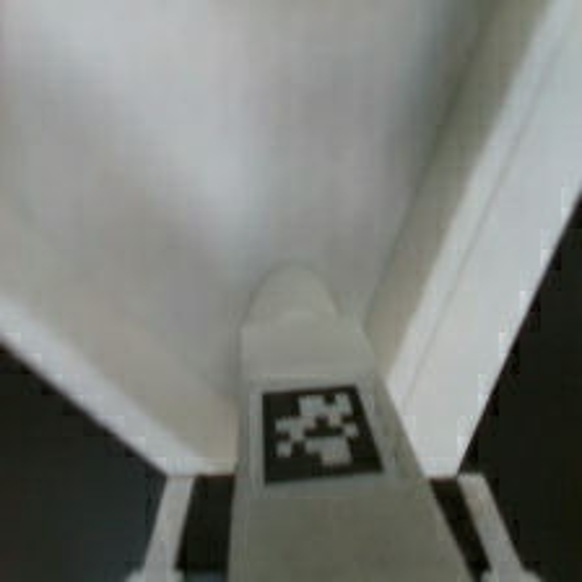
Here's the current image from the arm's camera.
### I'd like the distance from the camera to the spot at pixel 216,263. (in centimeters) Just the number.
12.8

### How far into the scene is the spot at pixel 89,211, counting from the camera? (in centimeters) Just the number.
12.2

### how far away is the spot at pixel 450,370 from the camera in this shot
(in centimeters) Just the number.
11.5

